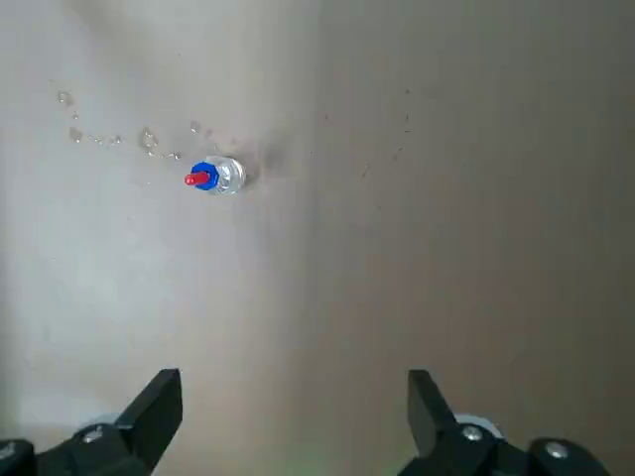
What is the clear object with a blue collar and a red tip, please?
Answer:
A small bottle
How far back from the lens is point <264, 456>, in cm? No need to be exact. Number only.
Answer:
67
How far would I have to move to get from point <541, 413> to the bottle at pixel <214, 178> in a straight line, in cm? No need to be exact. Number only.
Answer:
62
I'm trying to figure out how much farther back point <557, 251> is than the bottle at pixel <214, 178>. Any idea, in cm? No need to be exact. Number only.
Answer:
8
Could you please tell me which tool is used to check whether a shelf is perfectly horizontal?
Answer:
A spirit level
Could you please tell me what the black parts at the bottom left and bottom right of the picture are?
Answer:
Gripper fingers
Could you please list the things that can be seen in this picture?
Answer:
A small clear bottle with a blue and red top, some droplets on a smooth metallic-looking surface, and two black gripper fingers.
